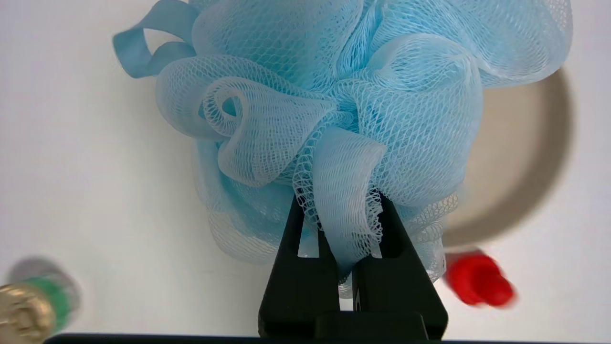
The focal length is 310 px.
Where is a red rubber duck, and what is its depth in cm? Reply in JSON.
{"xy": [479, 279], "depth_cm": 26.5}
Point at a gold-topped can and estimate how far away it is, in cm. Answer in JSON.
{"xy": [28, 310], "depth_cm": 27.7}
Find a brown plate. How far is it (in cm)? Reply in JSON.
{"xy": [525, 157], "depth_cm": 29.0}
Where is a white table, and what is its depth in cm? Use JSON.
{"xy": [71, 166], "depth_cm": 31.0}
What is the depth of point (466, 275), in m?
0.272
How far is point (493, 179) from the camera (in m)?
0.290
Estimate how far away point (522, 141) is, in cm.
28.8
